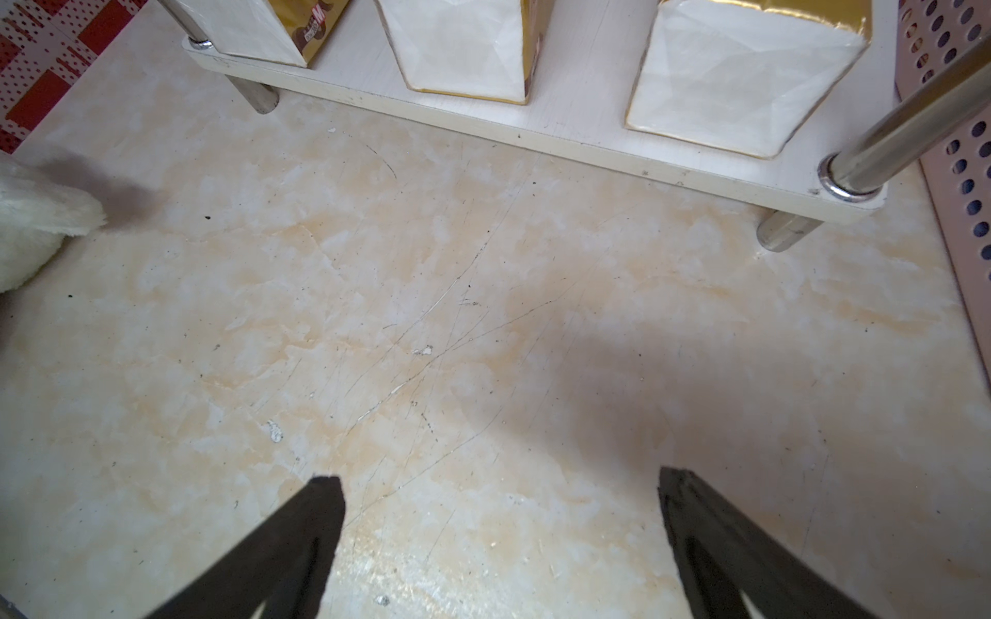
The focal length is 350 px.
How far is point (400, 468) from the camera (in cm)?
23.1
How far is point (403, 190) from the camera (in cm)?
29.9
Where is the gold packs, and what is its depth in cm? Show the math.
Position in the image: (745, 70)
Edge pixels: (645, 57), (822, 97)
Size in the image = √((822 - 645)² + (97 - 57)²) = 181 px
Physical size ≈ 8.3 cm
Distance from the camera = focal length × physical size / size in the image = 350 × 8.3 / 181 = 16.0 cm
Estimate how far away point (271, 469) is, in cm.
23.9
